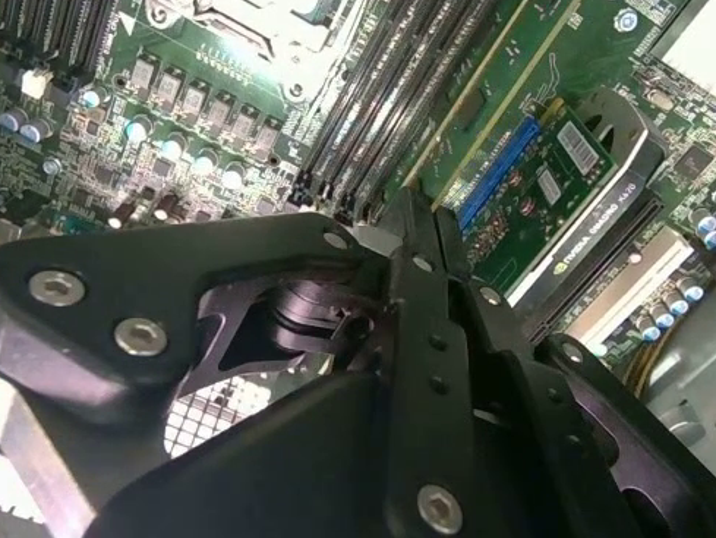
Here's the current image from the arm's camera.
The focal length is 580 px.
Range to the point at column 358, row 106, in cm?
23

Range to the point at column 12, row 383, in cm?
7

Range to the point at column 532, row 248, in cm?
18

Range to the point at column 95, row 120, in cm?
24

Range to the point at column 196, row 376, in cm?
10

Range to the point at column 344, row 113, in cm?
23

